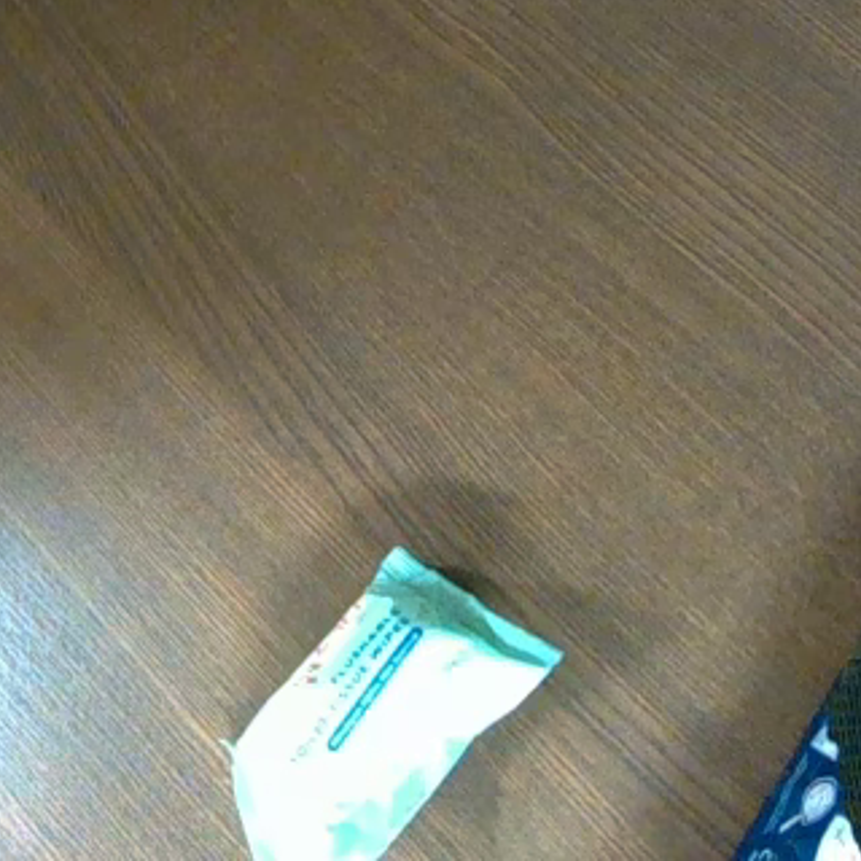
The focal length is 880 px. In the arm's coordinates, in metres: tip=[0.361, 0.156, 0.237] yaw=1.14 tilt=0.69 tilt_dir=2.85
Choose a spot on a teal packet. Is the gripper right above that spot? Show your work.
Teal packet: pixel (423, 668)
Spot straight below the gripper: (474, 616)
Error right in the picture ≈ -0.017 m
Error up in the picture ≈ -0.016 m
Picture right, in the arm's axes = (cos(yaw), sin(yaw)) = (cos(1.14), sin(1.14)) = (0.418, 0.909)
Picture up, in the arm's axes = (-sin(yaw), cos(yaw)) = (-0.909, 0.418)
Move = error right × picture right + error up × picture up = -0.017 × (0.418, 0.909) + (-0.016) × (-0.909, 0.418) = (0.007, -0.022) m
New position = tip + move = (0.361, 0.156) + (0.007, -0.022) = (0.368, 0.134) m
Length of the move = √(0.007² + (-0.022)²) = 0.023 m
Lined up (within 0.02 m)? 0.023 ≥ 0.02, so no
